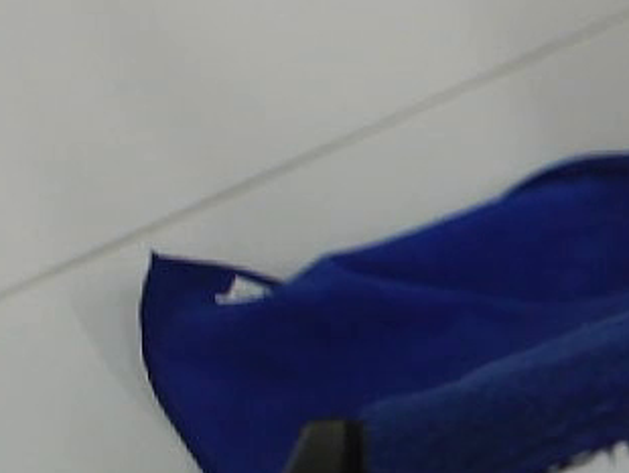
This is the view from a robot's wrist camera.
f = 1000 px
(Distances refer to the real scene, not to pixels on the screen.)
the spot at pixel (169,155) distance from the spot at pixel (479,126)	15.3 centimeters
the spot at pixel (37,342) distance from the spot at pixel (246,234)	10.8 centimeters
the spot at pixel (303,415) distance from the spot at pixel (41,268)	13.9 centimeters
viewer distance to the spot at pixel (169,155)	49.1 centimeters
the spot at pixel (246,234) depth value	47.5 centimeters
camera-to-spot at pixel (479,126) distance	49.3 centimeters
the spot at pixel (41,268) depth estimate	47.1 centimeters
